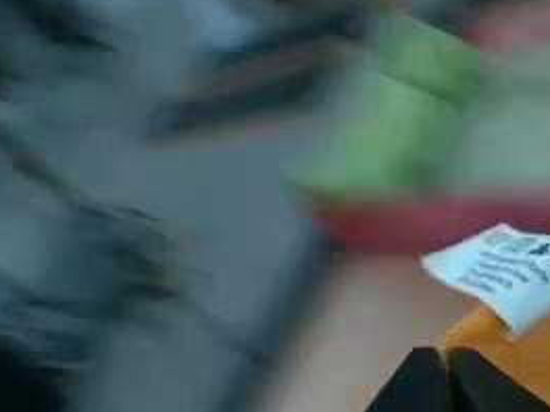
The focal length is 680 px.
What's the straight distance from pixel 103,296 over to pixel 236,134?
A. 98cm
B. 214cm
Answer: A
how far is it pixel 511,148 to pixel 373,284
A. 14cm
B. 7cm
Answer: A
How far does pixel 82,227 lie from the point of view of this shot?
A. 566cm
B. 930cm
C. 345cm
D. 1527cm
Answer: C
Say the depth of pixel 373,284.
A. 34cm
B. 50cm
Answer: B
